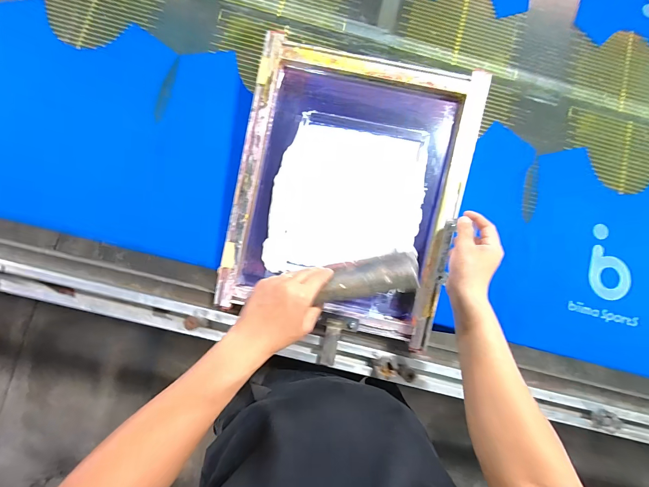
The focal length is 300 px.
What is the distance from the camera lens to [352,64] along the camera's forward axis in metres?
0.526

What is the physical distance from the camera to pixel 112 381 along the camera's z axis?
4.019 ft

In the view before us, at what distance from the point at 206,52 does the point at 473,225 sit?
62.9 centimetres

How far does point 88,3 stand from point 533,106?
0.978 meters

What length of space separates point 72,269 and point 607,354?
54.73 inches

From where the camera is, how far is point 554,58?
26.39 inches

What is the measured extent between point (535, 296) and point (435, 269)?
0.852 metres

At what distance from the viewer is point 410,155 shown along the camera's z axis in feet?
1.801

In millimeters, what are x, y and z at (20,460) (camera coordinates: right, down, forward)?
(-1178, 843, 1166)

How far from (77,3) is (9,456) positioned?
5.207 ft

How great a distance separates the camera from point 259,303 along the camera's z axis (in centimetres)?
36.8

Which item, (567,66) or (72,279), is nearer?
(72,279)

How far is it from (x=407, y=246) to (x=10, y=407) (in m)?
1.671

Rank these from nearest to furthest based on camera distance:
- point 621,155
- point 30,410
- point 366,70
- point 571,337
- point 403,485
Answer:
point 403,485 < point 366,70 < point 621,155 < point 571,337 < point 30,410

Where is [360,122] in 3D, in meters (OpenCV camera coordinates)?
(0.066, -0.222, 0.553)

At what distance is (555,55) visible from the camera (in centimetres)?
67.2

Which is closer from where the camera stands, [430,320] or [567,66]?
[430,320]

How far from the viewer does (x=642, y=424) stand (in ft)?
2.097

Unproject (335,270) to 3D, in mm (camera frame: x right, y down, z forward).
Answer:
(16, 40, 447)

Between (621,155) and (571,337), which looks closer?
(621,155)

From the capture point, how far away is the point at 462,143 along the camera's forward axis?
526 mm

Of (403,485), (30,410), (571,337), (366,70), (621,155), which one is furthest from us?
(30,410)

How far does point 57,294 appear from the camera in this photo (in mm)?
553
